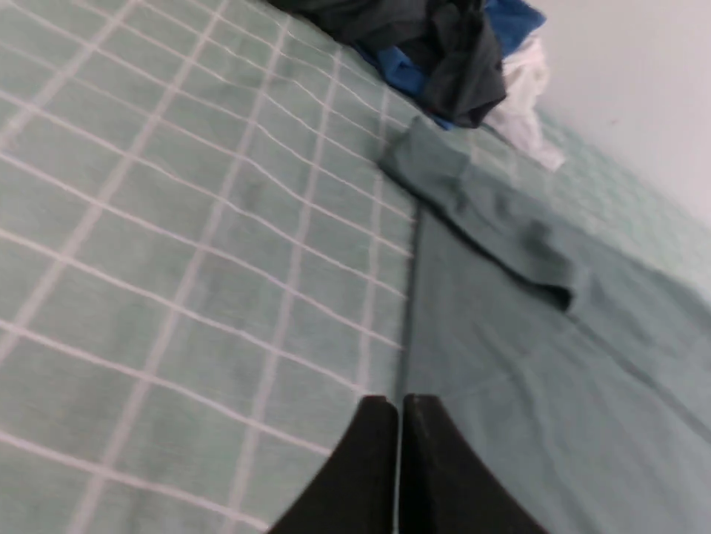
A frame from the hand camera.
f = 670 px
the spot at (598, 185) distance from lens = 73.2 centimeters.
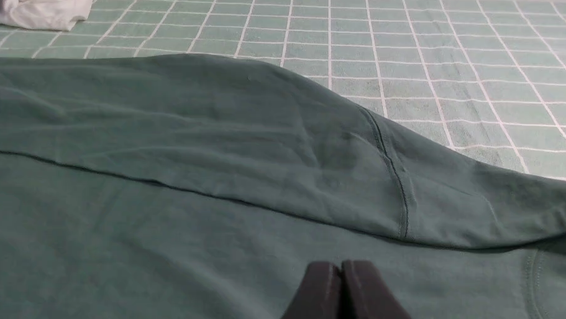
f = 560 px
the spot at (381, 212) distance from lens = 36.6 centimeters.
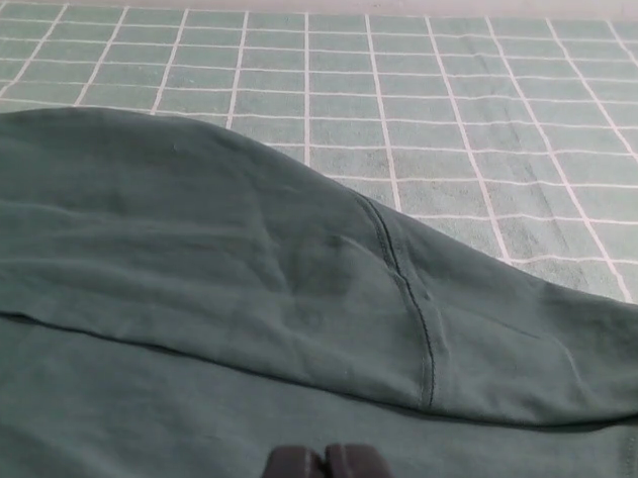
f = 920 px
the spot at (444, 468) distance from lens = 32.5 centimeters.
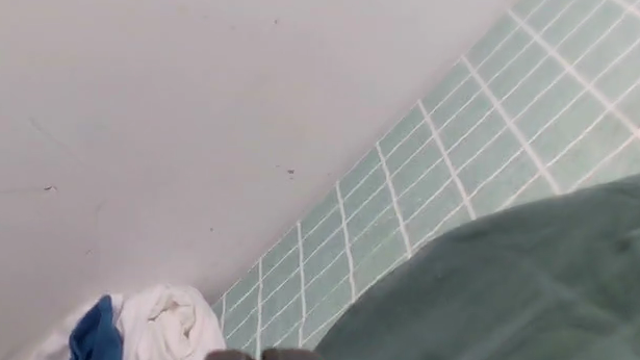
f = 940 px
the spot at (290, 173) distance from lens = 82.2 centimeters.
